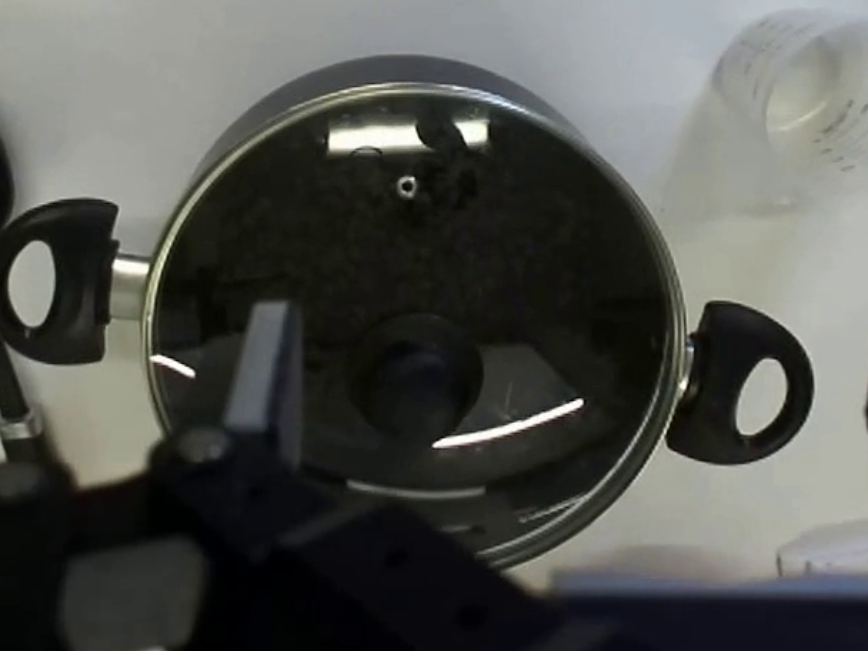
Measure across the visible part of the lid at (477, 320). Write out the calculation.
Real span: about 23.7 cm
Opposite edges: (188, 203), (672, 400)
Span in the image = sqrt((672 - 188)^2 + (400 - 203)^2) = 523 px
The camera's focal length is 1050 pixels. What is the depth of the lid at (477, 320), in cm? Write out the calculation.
Distance = focal length * real span / span in the image = 1050 * 23.7 / 523 = 47.6 cm
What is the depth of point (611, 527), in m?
0.649
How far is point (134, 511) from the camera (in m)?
0.111
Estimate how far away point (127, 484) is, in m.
0.116
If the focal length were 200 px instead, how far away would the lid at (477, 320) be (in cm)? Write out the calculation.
Distance = focal length * real span / span in the image = 200 * 23.7 / 523 = 9.1 cm
